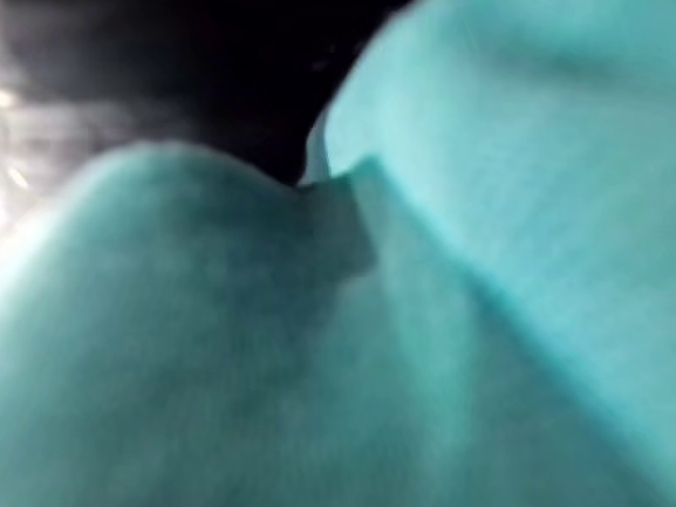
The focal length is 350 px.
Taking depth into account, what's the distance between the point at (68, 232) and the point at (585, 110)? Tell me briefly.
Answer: approx 87 mm
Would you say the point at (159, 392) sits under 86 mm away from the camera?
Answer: Yes.
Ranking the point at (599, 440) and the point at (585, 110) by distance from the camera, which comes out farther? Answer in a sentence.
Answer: I think the point at (585, 110).
